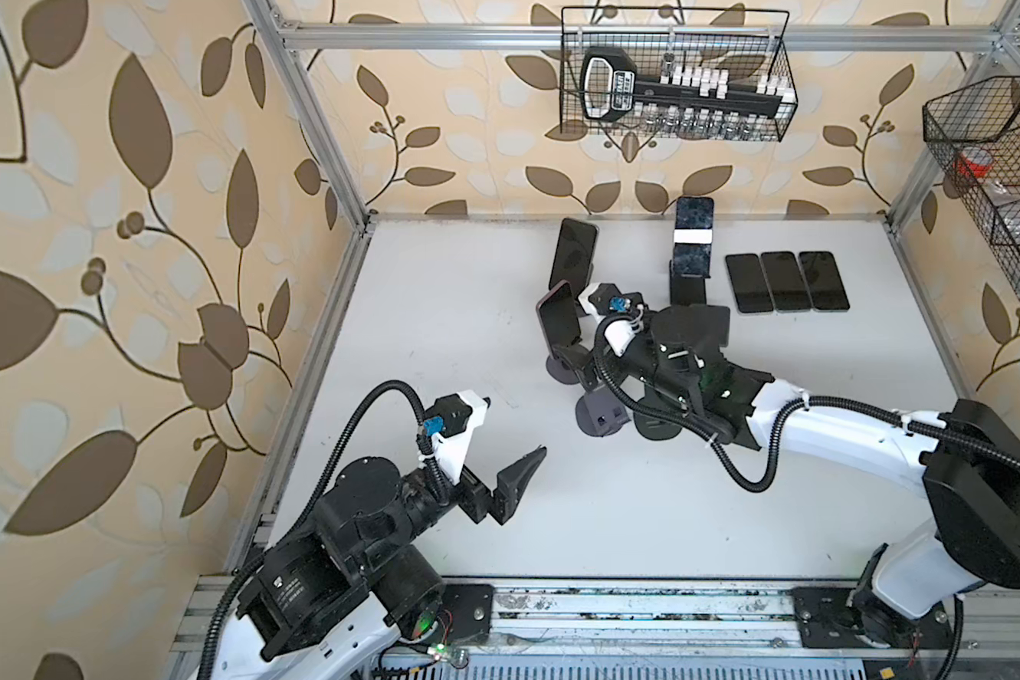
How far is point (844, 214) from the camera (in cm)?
125.9
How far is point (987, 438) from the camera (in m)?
0.46
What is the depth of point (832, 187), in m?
1.20
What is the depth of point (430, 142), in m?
1.12
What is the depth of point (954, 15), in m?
0.92
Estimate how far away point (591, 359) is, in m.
0.70
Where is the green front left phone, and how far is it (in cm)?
(788, 288), 110.6 cm
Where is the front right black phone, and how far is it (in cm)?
(750, 284), 110.8 cm
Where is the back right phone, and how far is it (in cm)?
(695, 215), 103.0 cm
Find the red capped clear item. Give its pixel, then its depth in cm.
(974, 162), 89.4 cm
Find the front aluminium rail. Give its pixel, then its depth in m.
(548, 638), 0.738 m
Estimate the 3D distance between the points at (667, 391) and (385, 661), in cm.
51.3
